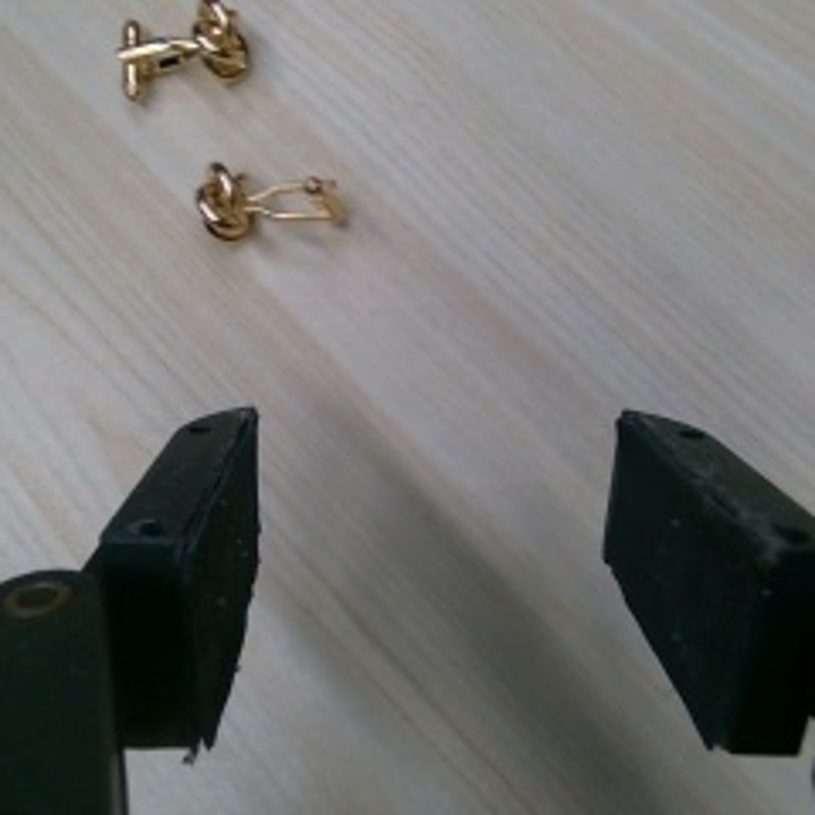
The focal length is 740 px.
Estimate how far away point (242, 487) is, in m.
0.090
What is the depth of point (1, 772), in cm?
4.9
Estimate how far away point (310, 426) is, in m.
0.131
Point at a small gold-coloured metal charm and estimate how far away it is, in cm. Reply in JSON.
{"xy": [229, 208], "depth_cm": 13.6}
